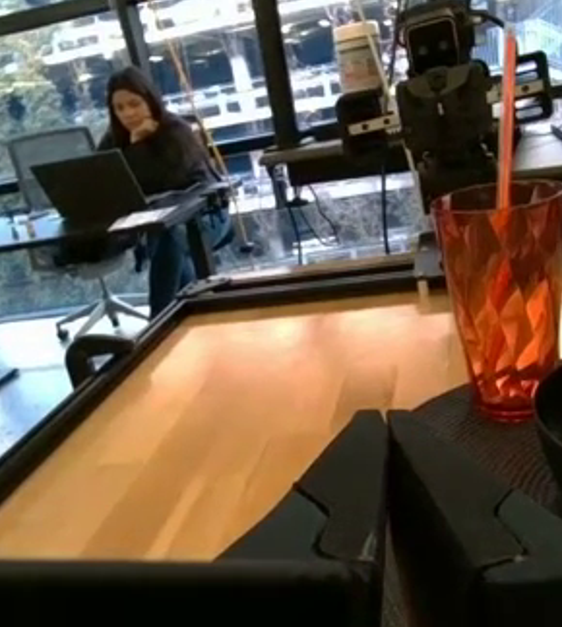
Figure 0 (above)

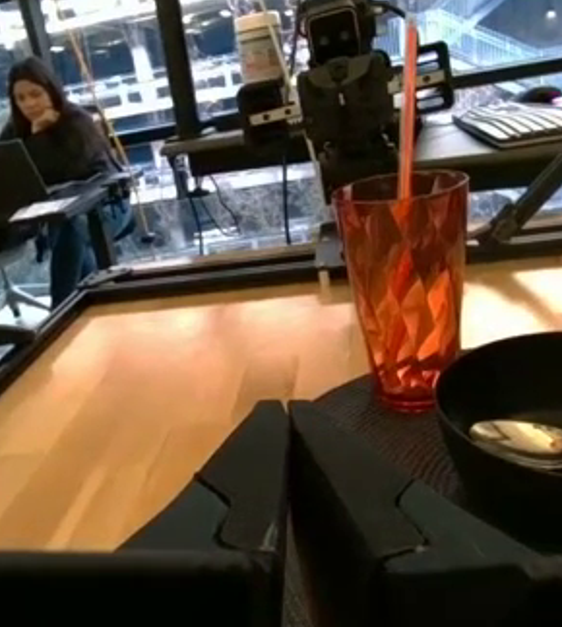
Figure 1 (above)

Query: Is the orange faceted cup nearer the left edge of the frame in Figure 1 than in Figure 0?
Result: yes
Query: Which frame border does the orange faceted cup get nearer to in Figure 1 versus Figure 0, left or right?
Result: left
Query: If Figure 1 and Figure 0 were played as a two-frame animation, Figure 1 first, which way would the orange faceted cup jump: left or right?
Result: right
